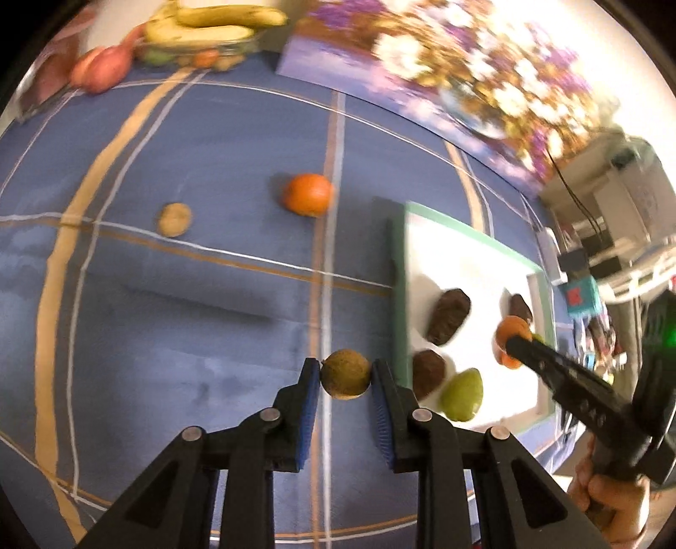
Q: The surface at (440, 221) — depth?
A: Approx. 24.8 cm.
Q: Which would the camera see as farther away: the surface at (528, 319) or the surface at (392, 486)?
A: The surface at (528, 319).
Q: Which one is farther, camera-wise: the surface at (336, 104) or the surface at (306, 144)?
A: The surface at (336, 104).
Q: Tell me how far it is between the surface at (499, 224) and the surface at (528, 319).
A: Approx. 16.1 cm.
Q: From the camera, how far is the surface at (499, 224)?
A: Approx. 33.9 cm.
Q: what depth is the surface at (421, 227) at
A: Approx. 25.6 cm.
